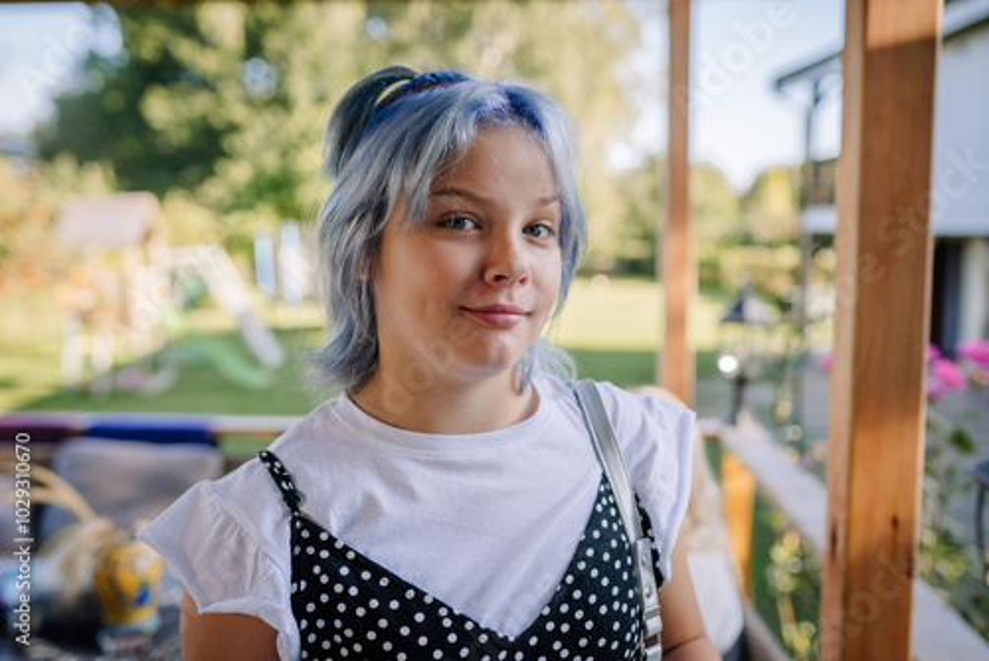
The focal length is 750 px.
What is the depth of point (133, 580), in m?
2.059
